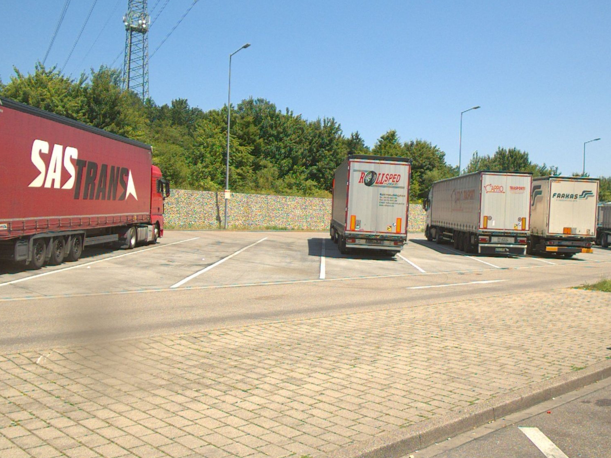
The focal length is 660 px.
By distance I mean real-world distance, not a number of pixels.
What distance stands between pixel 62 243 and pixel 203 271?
4.14 m

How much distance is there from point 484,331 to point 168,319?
186 inches

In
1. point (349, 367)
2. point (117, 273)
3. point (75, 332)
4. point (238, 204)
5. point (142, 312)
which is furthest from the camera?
point (238, 204)

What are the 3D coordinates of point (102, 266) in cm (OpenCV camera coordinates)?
(-589, 105, 1948)

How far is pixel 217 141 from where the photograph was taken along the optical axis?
51.7 metres

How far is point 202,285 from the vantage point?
16362mm

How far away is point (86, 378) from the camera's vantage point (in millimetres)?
5827

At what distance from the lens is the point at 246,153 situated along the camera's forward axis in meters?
53.7

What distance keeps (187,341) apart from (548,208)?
28.0 meters

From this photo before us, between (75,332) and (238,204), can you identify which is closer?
(75,332)

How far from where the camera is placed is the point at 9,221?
16077 millimetres

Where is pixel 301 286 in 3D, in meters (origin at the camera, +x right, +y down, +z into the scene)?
(-0.09, 1.36, 16.35)

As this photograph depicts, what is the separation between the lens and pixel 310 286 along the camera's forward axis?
53.4 feet

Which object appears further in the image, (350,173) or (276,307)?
(350,173)

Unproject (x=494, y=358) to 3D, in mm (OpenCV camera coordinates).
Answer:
(2076, 1353, 7174)

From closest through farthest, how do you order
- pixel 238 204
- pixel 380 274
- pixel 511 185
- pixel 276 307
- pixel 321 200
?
pixel 276 307, pixel 380 274, pixel 511 185, pixel 238 204, pixel 321 200

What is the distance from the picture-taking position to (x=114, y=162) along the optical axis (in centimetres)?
2356

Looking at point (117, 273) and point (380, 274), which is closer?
point (117, 273)

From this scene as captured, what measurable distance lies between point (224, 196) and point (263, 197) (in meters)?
3.73

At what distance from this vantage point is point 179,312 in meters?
11.2

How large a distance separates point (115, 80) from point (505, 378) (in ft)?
149

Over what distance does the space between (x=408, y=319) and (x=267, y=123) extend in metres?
48.6

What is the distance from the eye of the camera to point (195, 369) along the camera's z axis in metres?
6.38
